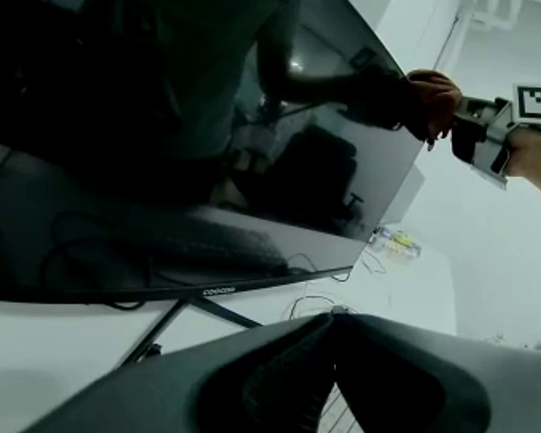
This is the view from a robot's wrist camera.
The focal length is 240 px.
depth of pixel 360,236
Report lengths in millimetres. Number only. 446
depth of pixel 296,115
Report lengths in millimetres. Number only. 227
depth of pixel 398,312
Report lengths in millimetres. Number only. 612
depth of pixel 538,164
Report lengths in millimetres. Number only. 186
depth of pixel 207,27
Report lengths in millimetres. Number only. 149
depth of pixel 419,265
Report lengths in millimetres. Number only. 1105
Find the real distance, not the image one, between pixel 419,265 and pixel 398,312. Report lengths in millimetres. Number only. 646
